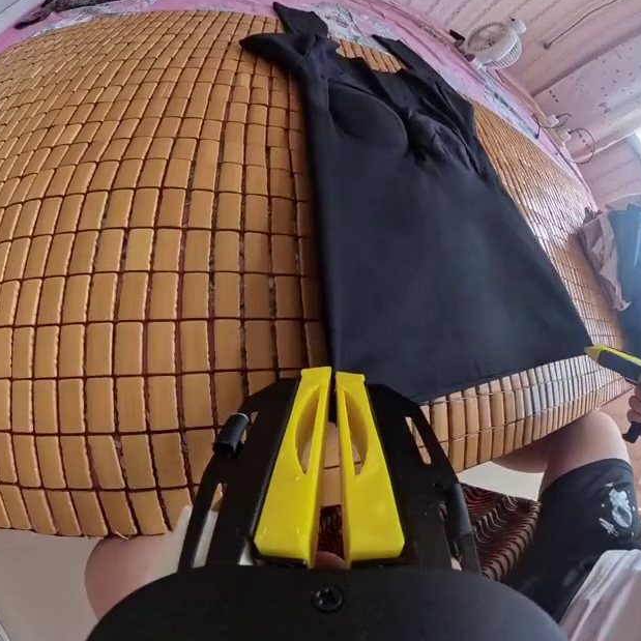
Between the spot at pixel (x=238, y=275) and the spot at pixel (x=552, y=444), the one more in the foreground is the spot at pixel (x=238, y=275).
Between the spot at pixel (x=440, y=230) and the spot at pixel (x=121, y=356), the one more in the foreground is the spot at pixel (x=121, y=356).
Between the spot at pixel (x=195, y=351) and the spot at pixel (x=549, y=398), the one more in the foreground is the spot at pixel (x=195, y=351).
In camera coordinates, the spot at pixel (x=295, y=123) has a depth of 33cm.
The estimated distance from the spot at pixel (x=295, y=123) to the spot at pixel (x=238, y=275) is 23cm.
